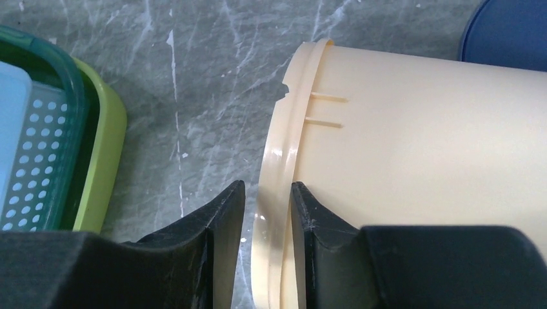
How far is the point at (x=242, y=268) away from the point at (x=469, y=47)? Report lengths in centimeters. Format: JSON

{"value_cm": 41}

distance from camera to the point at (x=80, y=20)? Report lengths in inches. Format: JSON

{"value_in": 16}

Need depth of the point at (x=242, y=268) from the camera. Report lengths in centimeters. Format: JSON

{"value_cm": 38}

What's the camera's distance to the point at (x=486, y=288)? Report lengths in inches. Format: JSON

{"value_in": 1}

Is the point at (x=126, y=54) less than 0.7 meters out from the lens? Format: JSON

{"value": true}

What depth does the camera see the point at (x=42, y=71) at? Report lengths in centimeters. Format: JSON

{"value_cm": 31}

